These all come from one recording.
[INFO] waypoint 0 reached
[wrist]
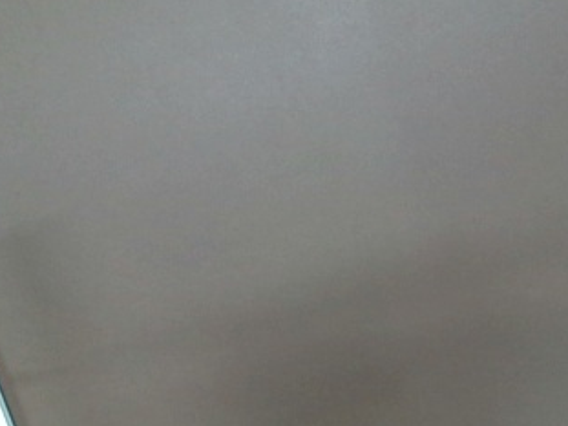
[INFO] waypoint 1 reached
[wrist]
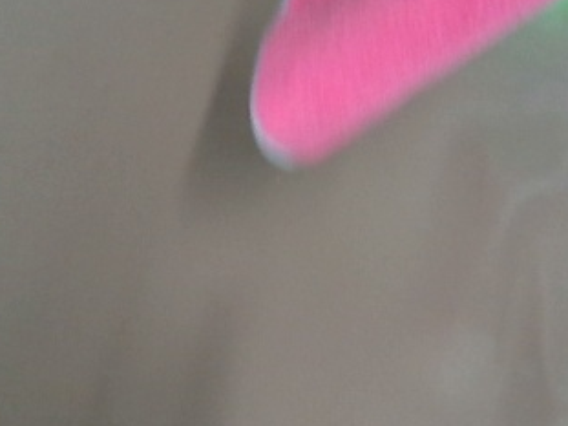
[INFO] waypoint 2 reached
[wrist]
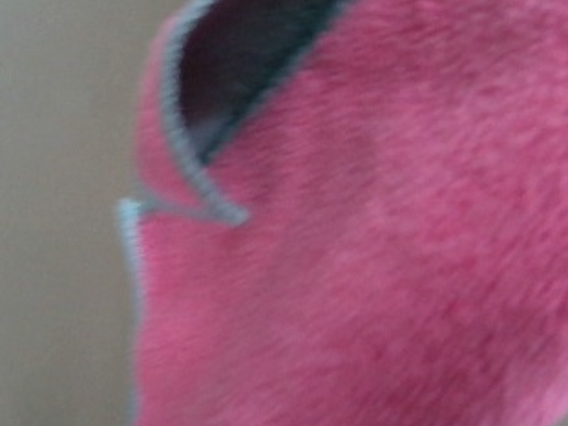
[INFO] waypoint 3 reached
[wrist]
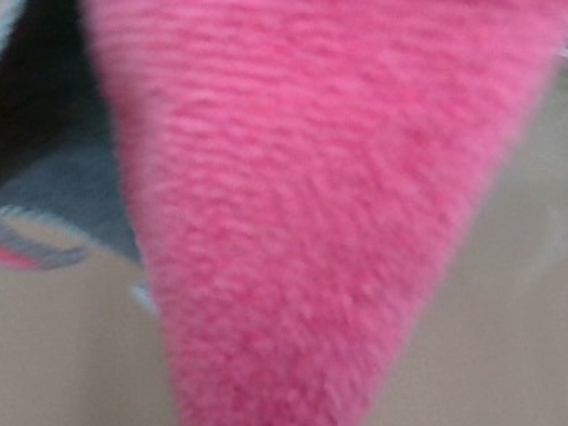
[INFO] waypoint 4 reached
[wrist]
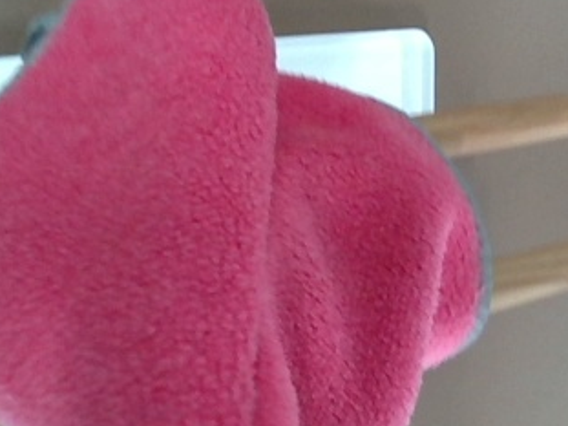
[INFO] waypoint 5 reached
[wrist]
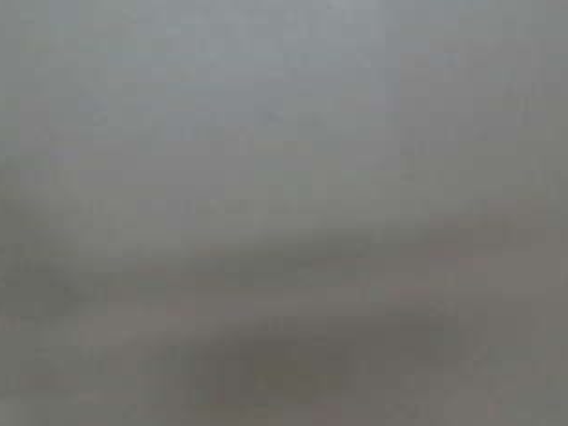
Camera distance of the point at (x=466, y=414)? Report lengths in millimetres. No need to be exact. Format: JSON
{"estimate_mm": 600}

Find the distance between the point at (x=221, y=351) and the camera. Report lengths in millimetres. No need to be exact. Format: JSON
{"estimate_mm": 594}

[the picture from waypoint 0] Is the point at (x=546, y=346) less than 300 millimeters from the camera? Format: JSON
{"estimate": false}

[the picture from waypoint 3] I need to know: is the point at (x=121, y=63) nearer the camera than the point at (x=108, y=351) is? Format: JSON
{"estimate": true}

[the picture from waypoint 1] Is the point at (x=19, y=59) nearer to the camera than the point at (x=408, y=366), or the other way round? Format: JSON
{"estimate": "point at (x=19, y=59)"}

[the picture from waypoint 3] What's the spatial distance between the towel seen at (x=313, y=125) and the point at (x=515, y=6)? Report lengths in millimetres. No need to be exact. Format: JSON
{"estimate_mm": 33}

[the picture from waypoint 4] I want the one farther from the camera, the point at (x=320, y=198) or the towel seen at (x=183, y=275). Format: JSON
{"estimate": "point at (x=320, y=198)"}

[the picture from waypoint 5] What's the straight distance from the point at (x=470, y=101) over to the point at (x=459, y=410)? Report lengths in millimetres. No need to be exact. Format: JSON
{"estimate_mm": 261}

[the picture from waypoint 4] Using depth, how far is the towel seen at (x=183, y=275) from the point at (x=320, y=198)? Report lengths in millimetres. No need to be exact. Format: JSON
{"estimate_mm": 46}

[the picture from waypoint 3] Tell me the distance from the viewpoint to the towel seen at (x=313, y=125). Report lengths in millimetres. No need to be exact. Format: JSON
{"estimate_mm": 106}

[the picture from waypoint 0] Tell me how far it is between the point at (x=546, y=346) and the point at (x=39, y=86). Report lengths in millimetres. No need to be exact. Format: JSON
{"estimate_mm": 463}

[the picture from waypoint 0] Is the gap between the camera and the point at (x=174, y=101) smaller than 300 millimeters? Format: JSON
{"estimate": false}

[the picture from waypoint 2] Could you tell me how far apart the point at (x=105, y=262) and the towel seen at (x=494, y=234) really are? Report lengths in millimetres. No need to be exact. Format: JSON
{"estimate_mm": 357}

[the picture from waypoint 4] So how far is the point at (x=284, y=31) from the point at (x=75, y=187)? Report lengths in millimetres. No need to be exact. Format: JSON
{"estimate_mm": 173}

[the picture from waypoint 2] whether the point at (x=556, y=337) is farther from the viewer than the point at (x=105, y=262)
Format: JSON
{"estimate": false}

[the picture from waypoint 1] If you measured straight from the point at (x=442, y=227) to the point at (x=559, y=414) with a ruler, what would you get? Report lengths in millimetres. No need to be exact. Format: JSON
{"estimate_mm": 238}

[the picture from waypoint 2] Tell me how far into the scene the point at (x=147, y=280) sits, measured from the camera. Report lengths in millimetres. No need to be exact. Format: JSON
{"estimate_mm": 175}

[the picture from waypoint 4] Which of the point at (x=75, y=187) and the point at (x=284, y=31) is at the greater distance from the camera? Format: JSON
{"estimate": "point at (x=284, y=31)"}

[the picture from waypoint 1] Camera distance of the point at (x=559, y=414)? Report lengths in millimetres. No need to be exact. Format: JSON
{"estimate_mm": 708}

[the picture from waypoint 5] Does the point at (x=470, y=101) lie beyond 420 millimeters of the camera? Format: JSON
{"estimate": true}

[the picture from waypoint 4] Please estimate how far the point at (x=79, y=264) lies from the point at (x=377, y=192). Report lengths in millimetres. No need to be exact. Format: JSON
{"estimate_mm": 66}

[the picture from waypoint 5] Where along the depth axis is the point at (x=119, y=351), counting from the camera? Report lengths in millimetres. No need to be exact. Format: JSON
{"estimate_mm": 596}

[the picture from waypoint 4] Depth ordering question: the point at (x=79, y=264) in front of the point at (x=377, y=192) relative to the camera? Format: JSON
{"estimate": true}

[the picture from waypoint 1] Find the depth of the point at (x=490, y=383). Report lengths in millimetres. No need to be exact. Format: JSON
{"estimate_mm": 658}

